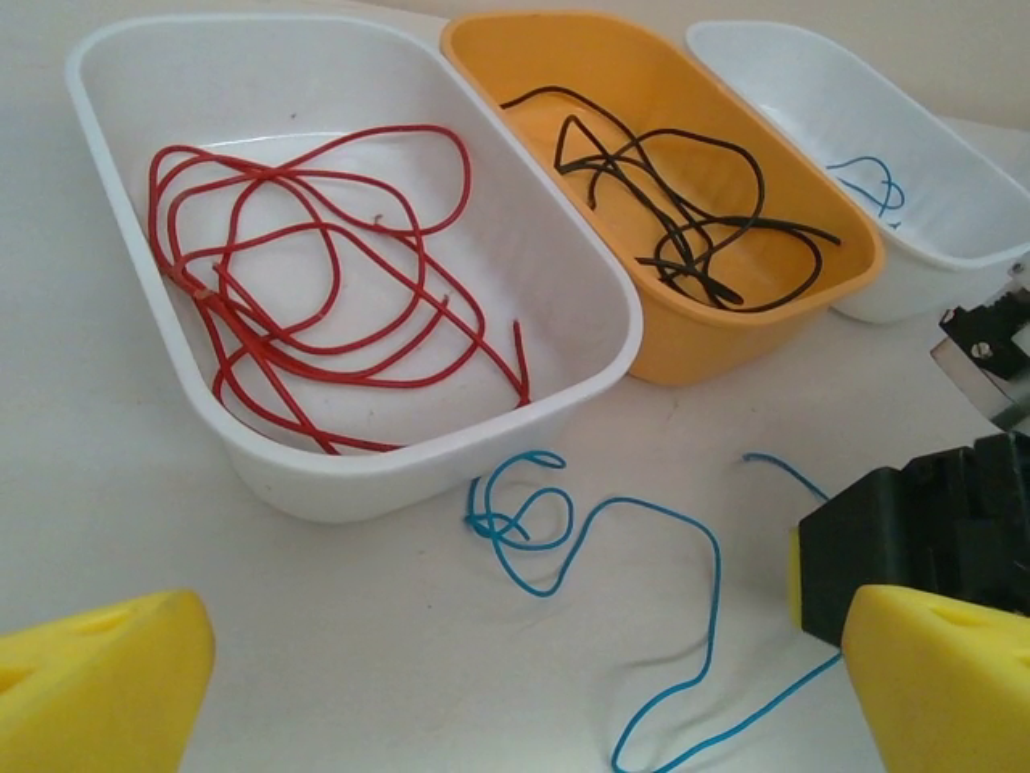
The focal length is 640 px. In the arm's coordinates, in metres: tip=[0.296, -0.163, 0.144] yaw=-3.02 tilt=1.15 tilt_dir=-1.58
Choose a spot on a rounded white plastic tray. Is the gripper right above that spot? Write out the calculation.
Rounded white plastic tray: at (259, 87)
Spot straight below the gripper: (407, 760)
Error right in the picture ≈ -0.111 m
Error up in the picture ≈ 0.284 m
Picture right, in the arm's axes = (cos(yaw), sin(yaw)) = (cos(-3.02), sin(-3.02)) = (-0.993, -0.121)
Picture up, in the arm's axes = (-sin(yaw), cos(yaw)) = (0.121, -0.993)
Move = error right × picture right + error up × picture up = -0.111 × (-0.993, -0.121) + 0.284 × (0.121, -0.993) = (0.145, -0.269) m
Target = tip + move = (0.296, -0.163) + (0.145, -0.269) = (0.441, -0.432) m
Length of the move = √(0.145² + (-0.269)²) = 0.306 m
Lined up (within 0.02 m)? 0.306 ≥ 0.02, so no
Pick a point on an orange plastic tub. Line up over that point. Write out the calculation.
Orange plastic tub: at (509, 55)
Spot straight below the gripper: (407, 760)
Error right in the picture ≈ 0.013 m
Error up in the picture ≈ 0.360 m
Picture right, in the arm's axes = (cos(yaw), sin(yaw)) = (cos(-3.02), sin(-3.02)) = (-0.993, -0.121)
Picture up, in the arm's axes = (-sin(yaw), cos(yaw)) = (0.121, -0.993)
Move = error right × picture right + error up × picture up = 0.013 × (-0.993, -0.121) + 0.360 × (0.121, -0.993) = (0.031, -0.359) m
Target = tip + move = (0.296, -0.163) + (0.031, -0.359) = (0.327, -0.522) m
Length of the move = √(0.031² + (-0.359)²) = 0.360 m
Lined up before moving (within 0.02 m)? 0.360 ≥ 0.02, so no
